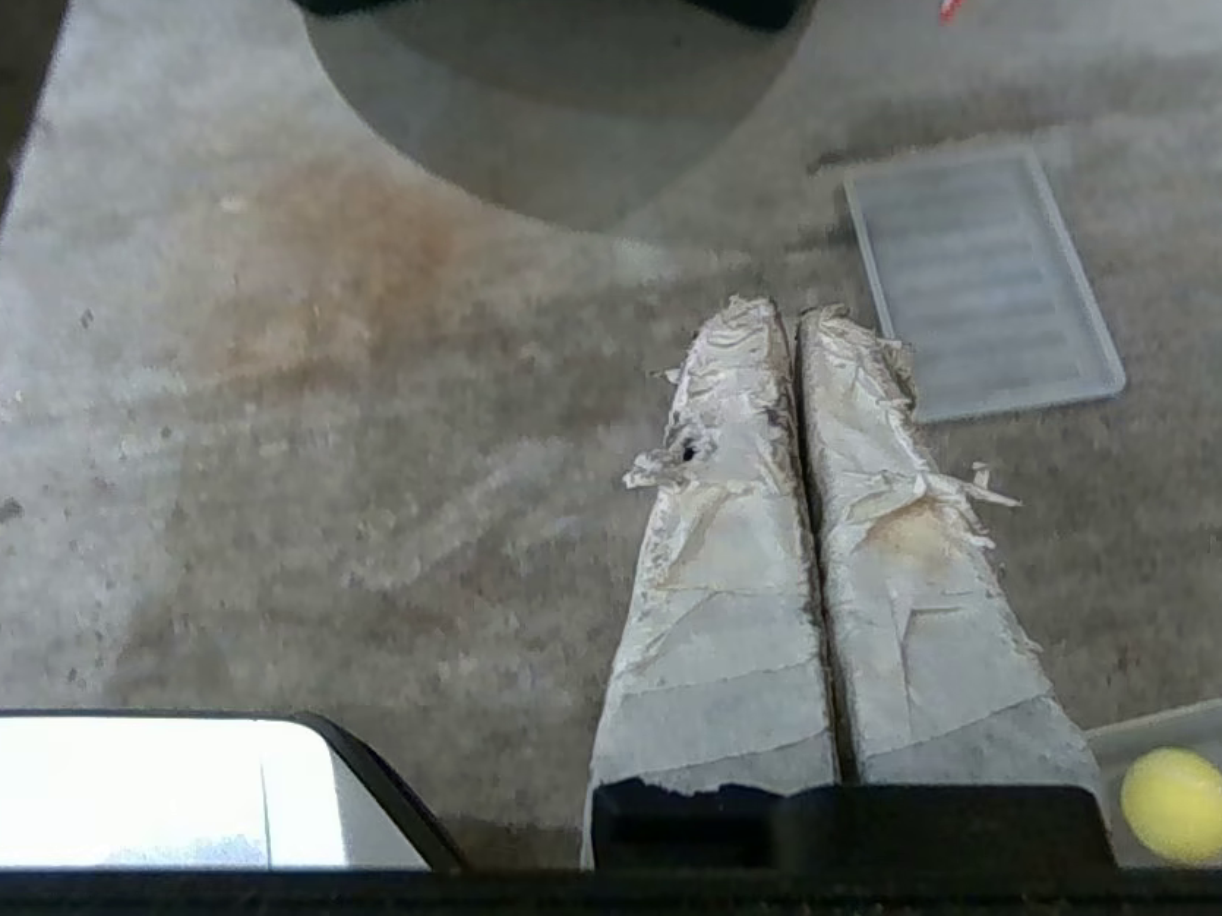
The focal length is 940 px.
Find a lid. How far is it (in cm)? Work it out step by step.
Position in the image: (979, 283)
Opposite edges: (877, 310), (1079, 258)
Span in the image = √((1079 − 877)² + (310 − 258)²) = 209 px
True span ≈ 18.6 cm
Distance from the camera = focal length × true span ÷ span in the image = 940 × 18.6 ÷ 209 = 83.7 cm
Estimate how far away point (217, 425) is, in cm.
80.8
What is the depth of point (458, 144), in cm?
94.8
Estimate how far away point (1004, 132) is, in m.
0.912
